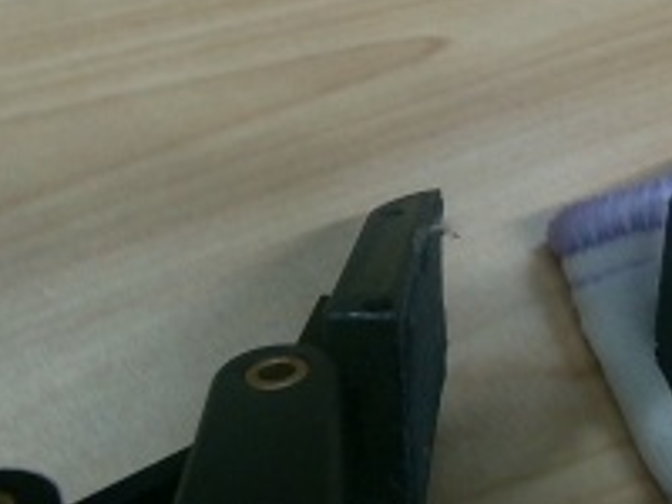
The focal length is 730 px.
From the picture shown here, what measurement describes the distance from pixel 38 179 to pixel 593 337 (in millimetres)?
86

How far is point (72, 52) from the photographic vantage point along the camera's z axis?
0.127 metres

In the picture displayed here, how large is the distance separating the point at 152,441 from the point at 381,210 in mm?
43

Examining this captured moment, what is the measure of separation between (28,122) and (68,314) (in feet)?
0.107

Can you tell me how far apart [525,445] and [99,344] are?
6.0 centimetres

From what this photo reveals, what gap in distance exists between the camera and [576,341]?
0.108 metres

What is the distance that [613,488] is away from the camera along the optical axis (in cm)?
9.9

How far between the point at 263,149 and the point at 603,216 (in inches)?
2.20

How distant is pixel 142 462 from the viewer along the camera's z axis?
0.331ft

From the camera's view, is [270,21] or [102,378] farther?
[270,21]

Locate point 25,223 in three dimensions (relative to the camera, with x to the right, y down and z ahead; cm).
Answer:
(-4.3, -0.4, 11.5)

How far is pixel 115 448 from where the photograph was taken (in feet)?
0.334

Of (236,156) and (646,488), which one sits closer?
(646,488)

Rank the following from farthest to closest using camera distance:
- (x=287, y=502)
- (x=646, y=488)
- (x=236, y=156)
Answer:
(x=236, y=156) → (x=646, y=488) → (x=287, y=502)

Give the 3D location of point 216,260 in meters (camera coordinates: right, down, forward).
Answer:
(-0.017, 0.001, 0.113)

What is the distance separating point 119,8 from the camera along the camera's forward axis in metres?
0.132

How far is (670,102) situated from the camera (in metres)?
0.127

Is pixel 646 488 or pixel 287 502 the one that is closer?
pixel 287 502

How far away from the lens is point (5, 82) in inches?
4.90

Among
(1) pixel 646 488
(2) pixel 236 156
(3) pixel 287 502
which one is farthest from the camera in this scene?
(2) pixel 236 156

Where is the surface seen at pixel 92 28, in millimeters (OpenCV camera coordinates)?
(-39, -37, 130)

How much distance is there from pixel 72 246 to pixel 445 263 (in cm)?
5.4

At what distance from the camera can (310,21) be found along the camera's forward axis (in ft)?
0.433
